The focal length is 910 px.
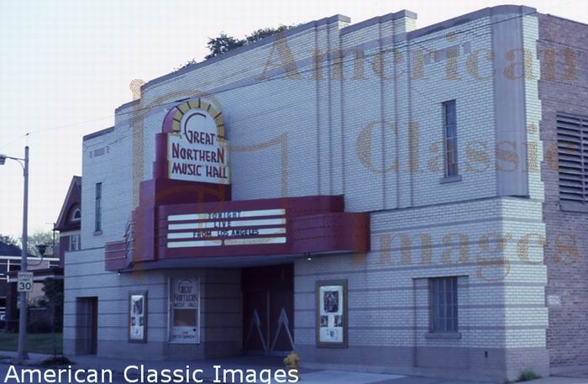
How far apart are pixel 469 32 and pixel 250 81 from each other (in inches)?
339

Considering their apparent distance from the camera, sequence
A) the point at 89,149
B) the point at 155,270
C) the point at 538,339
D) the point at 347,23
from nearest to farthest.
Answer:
the point at 538,339, the point at 347,23, the point at 155,270, the point at 89,149

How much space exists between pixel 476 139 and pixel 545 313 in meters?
4.59

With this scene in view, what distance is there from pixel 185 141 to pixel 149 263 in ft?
13.2

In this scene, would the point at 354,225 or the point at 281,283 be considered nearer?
the point at 354,225

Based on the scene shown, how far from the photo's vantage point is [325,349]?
25625 mm

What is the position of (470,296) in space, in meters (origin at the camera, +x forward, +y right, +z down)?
(22.08, 4.29, 2.53)

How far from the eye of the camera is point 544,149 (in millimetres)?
22609

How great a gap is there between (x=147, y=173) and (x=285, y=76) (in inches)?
299

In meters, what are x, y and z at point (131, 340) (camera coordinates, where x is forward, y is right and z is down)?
(32.53, -5.81, 5.32)

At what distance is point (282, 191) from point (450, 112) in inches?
256

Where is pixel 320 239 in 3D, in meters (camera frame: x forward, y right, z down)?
(24.78, 0.72, 1.28)

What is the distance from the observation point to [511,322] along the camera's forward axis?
21266 millimetres

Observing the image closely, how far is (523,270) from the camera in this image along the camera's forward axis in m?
21.8

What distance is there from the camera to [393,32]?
82.2ft

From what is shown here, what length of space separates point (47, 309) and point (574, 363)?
136ft

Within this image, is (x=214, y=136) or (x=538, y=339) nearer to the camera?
(x=538, y=339)

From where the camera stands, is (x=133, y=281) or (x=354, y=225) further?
(x=133, y=281)

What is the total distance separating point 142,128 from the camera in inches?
1335

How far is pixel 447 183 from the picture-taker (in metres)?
23.5

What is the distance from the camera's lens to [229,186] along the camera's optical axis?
2986cm

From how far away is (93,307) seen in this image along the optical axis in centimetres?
3700

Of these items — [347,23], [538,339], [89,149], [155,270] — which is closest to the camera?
[538,339]
